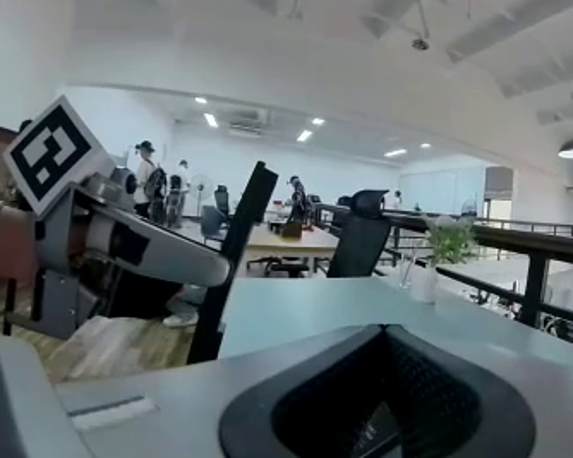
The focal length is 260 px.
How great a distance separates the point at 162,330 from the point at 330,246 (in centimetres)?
144.0

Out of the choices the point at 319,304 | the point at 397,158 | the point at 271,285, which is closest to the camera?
the point at 319,304

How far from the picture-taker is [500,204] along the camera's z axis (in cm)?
412.6

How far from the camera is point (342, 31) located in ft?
9.963

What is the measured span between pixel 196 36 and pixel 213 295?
3.933 metres

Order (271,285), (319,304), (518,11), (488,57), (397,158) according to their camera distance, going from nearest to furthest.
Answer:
1. (319,304)
2. (271,285)
3. (518,11)
4. (488,57)
5. (397,158)

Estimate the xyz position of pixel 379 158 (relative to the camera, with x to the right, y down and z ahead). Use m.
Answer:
(2.048, -1.602, 5.429)

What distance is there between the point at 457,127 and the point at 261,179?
458.1 cm

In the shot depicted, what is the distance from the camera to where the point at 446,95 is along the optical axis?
10.869 ft

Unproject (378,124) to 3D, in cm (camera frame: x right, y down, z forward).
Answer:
(129.9, -157.9, 349.3)

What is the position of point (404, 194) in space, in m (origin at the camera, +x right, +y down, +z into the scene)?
(2.388, -0.698, 4.914)

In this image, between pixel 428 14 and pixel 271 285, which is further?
pixel 428 14

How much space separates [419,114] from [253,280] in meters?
3.761

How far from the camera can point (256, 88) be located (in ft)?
10.545

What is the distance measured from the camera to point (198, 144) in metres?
6.159

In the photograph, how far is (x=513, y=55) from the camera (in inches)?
92.22

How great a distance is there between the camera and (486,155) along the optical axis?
3688 mm

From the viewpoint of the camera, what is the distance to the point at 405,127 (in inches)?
135.58

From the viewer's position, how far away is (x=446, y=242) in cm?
68.8

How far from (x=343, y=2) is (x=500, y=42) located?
7.338ft

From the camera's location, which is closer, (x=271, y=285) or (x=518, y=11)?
(x=271, y=285)

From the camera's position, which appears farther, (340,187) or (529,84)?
(340,187)

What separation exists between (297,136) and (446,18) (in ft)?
12.259
